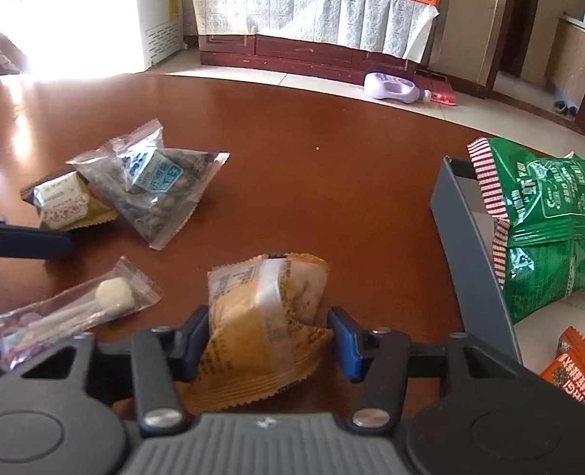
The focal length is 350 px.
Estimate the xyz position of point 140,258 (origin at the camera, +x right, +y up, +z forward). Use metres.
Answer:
(-0.090, -0.013, 0.199)

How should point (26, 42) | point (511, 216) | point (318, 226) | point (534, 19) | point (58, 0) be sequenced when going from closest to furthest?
1. point (511, 216)
2. point (318, 226)
3. point (58, 0)
4. point (26, 42)
5. point (534, 19)

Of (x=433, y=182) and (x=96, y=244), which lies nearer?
(x=96, y=244)

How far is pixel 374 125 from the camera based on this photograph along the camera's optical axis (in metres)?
0.348

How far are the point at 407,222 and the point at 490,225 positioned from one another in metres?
0.062

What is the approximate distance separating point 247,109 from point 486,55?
2.108m

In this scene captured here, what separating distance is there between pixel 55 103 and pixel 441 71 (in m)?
2.150

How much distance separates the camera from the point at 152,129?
0.248 m

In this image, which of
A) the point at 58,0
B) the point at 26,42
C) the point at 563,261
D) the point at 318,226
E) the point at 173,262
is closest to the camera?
the point at 563,261

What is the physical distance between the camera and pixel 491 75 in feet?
5.975

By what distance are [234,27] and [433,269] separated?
6.083 feet

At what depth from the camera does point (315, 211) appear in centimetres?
24.1

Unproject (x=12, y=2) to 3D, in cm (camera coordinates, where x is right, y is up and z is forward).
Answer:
(-168.4, 144.5, 128.1)

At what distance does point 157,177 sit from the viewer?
0.217 metres

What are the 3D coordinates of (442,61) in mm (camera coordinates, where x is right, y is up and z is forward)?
(938, 1065, 1855)

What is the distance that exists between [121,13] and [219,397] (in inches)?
77.89

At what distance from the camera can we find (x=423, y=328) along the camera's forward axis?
179 mm

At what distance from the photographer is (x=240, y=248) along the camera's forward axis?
0.212 metres

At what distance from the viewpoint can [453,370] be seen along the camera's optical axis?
0.237ft

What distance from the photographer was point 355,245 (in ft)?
0.727

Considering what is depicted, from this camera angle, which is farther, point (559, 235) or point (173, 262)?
point (173, 262)

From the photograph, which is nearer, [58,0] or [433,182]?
[433,182]

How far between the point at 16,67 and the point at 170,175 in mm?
1425
